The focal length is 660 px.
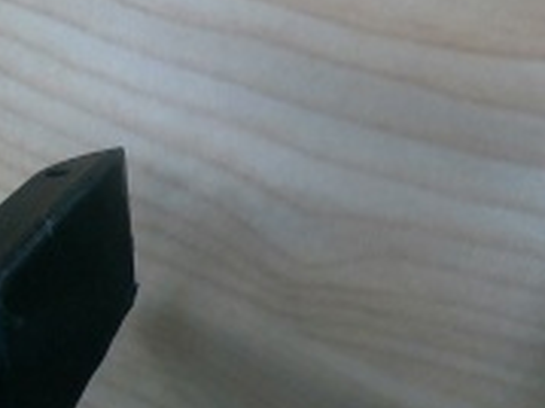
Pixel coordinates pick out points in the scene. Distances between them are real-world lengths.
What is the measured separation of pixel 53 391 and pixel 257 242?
4.6cm

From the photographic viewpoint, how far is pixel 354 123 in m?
0.119

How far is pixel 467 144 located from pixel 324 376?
0.047 m

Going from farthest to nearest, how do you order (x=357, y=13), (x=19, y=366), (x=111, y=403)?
(x=357, y=13) → (x=111, y=403) → (x=19, y=366)

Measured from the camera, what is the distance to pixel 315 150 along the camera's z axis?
11.7 centimetres

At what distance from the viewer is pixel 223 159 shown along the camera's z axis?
0.118 meters

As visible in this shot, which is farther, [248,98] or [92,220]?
[248,98]

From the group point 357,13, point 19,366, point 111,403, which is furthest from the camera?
point 357,13

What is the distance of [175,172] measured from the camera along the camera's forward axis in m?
0.119

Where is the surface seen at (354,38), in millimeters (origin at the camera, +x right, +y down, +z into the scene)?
(16, -32, 125)

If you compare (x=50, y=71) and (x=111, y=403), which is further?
(x=50, y=71)

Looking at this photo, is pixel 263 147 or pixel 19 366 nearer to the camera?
pixel 19 366

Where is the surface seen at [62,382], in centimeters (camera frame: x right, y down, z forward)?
(-2.3, 1.9, 7.6)

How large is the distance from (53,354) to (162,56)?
7.0 centimetres

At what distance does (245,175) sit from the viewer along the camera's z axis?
0.384 feet

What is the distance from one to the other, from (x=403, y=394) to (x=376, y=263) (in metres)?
0.021

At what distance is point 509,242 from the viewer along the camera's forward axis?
0.108 m

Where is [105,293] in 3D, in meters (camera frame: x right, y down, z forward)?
(-0.021, 0.011, 0.086)

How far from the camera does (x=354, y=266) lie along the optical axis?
10.9cm

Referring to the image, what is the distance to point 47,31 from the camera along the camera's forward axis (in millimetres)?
133

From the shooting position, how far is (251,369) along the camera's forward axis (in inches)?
4.13
